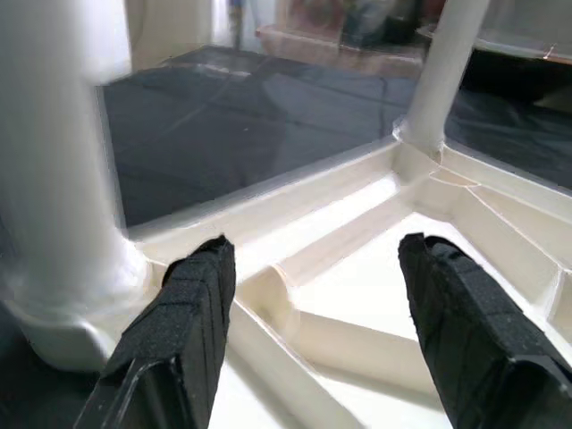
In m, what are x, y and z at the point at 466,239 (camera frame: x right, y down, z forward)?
(0.138, 0.022, 0.272)

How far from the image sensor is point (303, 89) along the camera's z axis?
1.998 ft

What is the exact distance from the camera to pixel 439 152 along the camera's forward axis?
33.9 cm

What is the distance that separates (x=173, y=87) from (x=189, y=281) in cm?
51.5

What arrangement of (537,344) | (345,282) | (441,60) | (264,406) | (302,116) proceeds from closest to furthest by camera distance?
1. (537,344)
2. (264,406)
3. (345,282)
4. (441,60)
5. (302,116)

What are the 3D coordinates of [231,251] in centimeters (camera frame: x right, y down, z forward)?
(-1.5, 1.1, 9.9)

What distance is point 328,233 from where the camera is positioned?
220mm

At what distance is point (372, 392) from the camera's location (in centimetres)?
15.6

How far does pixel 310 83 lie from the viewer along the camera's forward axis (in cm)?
65.7

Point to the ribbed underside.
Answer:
(357, 294)

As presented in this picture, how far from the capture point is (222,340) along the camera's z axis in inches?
3.45

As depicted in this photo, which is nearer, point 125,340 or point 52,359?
point 125,340

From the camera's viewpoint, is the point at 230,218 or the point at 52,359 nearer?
the point at 52,359

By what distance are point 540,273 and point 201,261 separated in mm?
233

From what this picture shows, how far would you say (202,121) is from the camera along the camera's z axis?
431 mm

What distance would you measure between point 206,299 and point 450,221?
10.59 inches

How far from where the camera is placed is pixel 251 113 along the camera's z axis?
0.480m

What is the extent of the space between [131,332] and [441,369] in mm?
64
